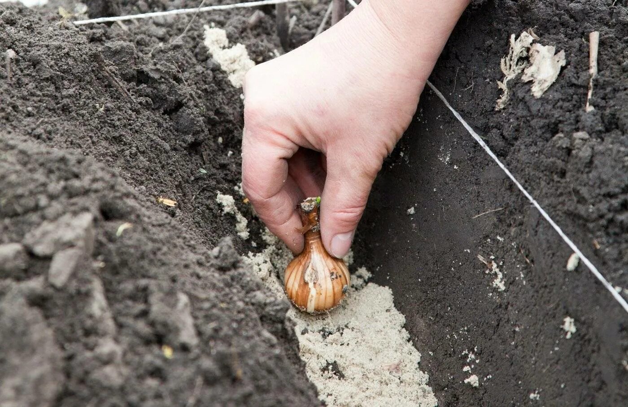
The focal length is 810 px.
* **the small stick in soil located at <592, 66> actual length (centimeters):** 4.0
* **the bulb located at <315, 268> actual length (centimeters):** 6.5
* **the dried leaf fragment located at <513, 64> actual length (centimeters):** 4.4
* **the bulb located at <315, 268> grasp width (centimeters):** 3.5
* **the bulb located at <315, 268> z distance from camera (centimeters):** 46.4
